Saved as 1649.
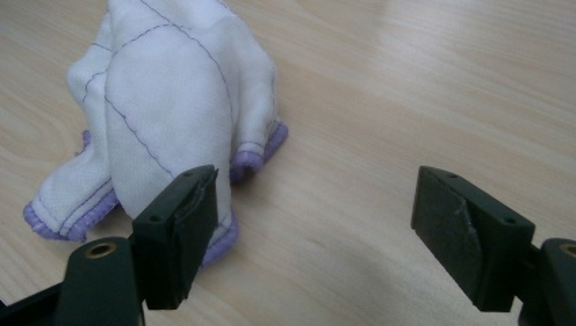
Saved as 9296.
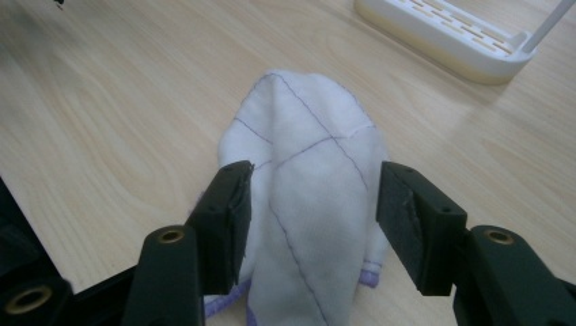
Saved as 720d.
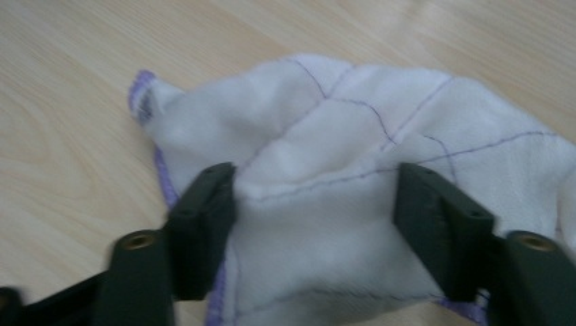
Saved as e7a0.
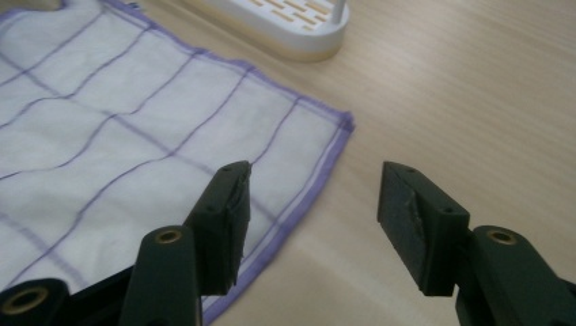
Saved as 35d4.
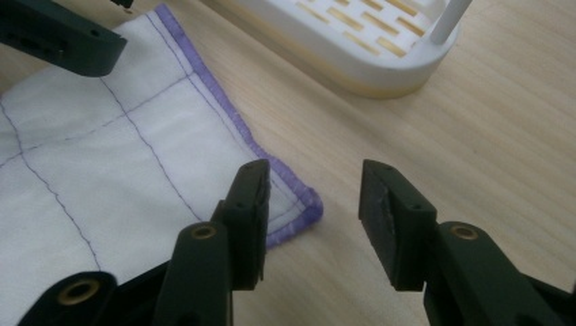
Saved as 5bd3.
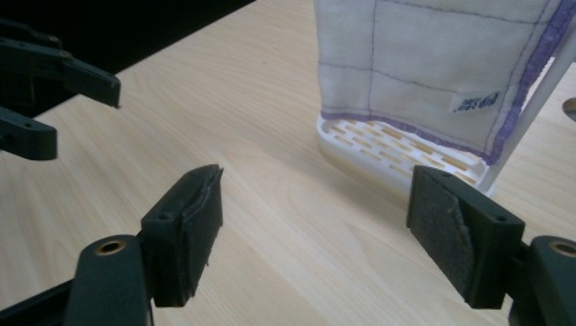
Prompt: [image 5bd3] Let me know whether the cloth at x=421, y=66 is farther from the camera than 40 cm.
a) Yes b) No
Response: b

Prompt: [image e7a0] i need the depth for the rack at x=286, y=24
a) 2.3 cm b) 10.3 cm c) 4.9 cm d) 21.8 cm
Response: d

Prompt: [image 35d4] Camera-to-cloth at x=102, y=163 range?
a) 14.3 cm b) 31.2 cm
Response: a

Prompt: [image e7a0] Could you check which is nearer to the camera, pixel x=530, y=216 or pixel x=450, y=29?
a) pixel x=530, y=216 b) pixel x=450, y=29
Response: a

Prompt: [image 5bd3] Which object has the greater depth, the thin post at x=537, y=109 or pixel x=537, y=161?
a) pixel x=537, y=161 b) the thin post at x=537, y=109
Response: a

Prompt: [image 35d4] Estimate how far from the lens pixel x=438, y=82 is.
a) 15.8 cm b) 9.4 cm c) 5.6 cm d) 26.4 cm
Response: a

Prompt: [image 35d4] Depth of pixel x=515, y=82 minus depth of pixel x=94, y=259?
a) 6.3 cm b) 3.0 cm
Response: b

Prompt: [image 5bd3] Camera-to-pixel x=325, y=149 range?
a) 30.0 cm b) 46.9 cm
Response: a

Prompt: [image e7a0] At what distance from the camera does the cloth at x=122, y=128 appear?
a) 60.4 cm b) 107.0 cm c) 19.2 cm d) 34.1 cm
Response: c

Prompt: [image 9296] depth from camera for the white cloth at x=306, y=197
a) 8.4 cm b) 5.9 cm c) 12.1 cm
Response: c

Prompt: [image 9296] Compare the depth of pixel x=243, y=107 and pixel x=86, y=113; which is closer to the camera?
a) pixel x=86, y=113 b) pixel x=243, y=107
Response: b

